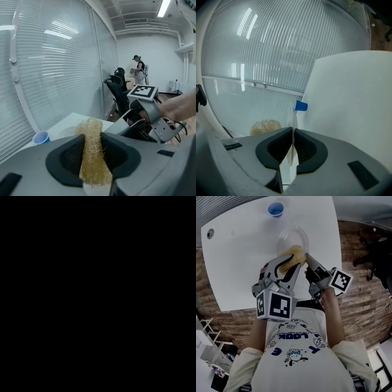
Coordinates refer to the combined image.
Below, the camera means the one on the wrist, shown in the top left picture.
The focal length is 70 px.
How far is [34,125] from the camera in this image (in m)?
0.28

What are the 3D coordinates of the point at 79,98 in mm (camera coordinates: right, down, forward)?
(-195, 2, 689)

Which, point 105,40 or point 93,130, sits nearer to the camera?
point 93,130

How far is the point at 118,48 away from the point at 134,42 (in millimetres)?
787

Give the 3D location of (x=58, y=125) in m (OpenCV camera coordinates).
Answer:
(-0.245, 0.173, 0.366)

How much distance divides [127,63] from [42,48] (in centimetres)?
321.0

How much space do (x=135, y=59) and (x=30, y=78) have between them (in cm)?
332.9

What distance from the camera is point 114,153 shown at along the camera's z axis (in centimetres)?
6.8

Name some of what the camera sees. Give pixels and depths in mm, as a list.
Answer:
- blue cup [41,138]: 206 mm
- scrubber [92,156]: 89 mm

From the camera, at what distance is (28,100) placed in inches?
10.53

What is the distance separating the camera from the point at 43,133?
21.8 cm

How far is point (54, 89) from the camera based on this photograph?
0.42 m

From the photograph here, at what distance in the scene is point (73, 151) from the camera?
0.217 feet

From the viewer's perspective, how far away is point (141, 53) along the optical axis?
97.00 inches

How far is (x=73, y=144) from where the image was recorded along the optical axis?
0.07 metres

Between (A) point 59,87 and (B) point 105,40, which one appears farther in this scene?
(B) point 105,40

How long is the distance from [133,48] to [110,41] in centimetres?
159.0
